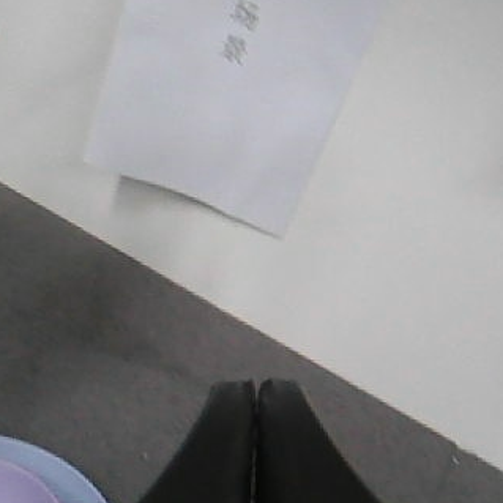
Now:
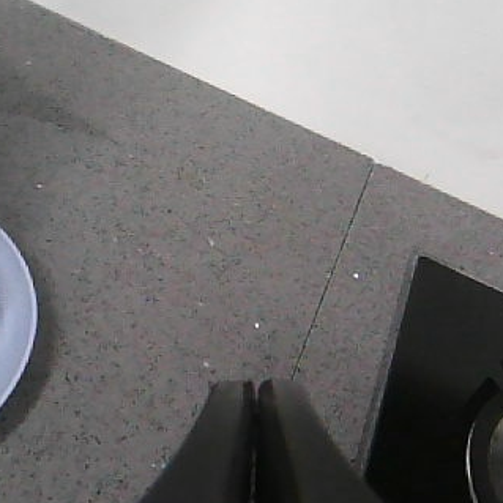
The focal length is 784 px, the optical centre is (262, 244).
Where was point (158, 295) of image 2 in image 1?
out of view
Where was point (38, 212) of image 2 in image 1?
[143, 482]
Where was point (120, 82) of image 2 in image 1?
[227, 353]
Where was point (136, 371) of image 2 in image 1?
out of view
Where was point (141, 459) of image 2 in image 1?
out of view
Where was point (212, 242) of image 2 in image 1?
out of view
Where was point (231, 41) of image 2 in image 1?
[327, 324]
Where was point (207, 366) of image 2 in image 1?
out of view
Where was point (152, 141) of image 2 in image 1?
hidden
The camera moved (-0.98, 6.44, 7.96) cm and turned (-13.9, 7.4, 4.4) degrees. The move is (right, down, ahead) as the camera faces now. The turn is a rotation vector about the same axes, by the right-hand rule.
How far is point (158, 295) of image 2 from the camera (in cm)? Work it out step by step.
Same point in image 1: out of view, so can't triangulate
Depth by eye ≈ 50.5 cm
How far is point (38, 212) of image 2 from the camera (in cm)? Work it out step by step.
Same point in image 1: (143, 482)
Lens distortion: small
Without the rotation = (143, 482) rotated by (13.9, -7.4, -4.4) degrees = (55, 300)
Disparity in y = 300 - 212 = 88 px
Pixels from centre = 300 - 244 = 56 px
Depth = (focal length · move down - pixels from centre · move ahead) / disparity = (784 · 6.44 - 56 · 7.96) / 88 = (5048.96 - 445.76) / 88 = 4603.2 / 88 = 52.3 cm
